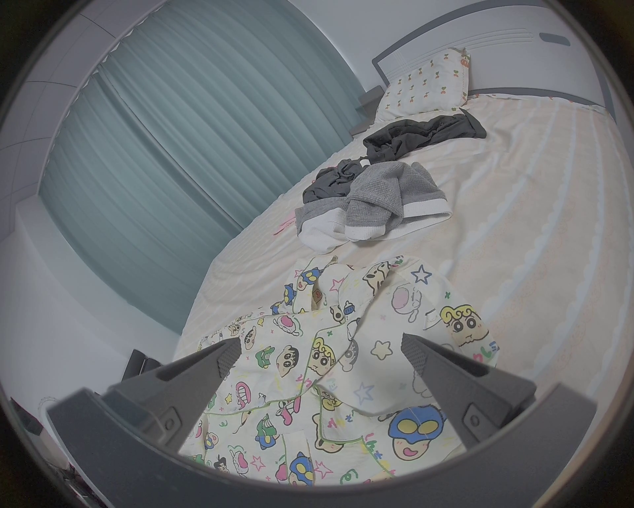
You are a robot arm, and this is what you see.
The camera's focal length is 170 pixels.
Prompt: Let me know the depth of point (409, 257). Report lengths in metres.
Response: Maybe 0.202 m.

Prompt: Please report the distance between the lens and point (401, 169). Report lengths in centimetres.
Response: Roughly 25.3 cm from the viewpoint.

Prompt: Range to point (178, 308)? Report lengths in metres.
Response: The depth is 1.558 m.

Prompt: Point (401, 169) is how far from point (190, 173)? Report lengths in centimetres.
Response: It's about 151.4 cm.

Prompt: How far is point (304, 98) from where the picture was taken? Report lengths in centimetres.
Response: That's 109.3 cm.

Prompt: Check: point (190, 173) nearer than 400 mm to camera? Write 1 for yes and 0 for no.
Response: 0

